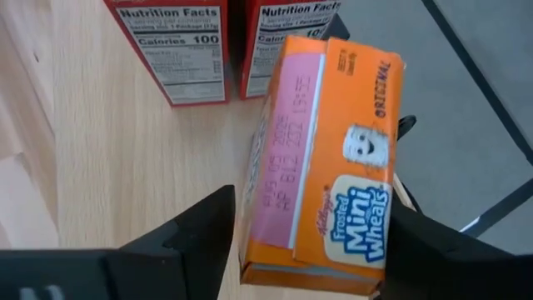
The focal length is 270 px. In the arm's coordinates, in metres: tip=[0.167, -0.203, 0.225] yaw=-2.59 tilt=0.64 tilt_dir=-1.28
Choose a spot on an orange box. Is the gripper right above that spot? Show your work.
Orange box: pixel (276, 158)
Spot straight below the gripper: (294, 196)
Offset right in the image ≈ -0.016 m
Offset up in the image ≈ 0.007 m
Image right, in the arm's axes = (cos(yaw), sin(yaw)) = (cos(-2.59), sin(-2.59)) = (-0.852, -0.524)
Image up, in the arm's axes = (-sin(yaw), cos(yaw)) = (0.524, -0.852)
Move = offset right * image right + offset up * image up = -0.016 * (-0.852, -0.524) + 0.007 * (0.524, -0.852) = (0.017, 0.002) m
Target = tip + move = (0.167, -0.203) + (0.017, 0.002) = (0.184, -0.201) m
Length of the move = sqrt(0.017^2 + 0.002^2) = 0.017 m
Lined up (within 0.02 m)? 0.017 < 0.02, so yes
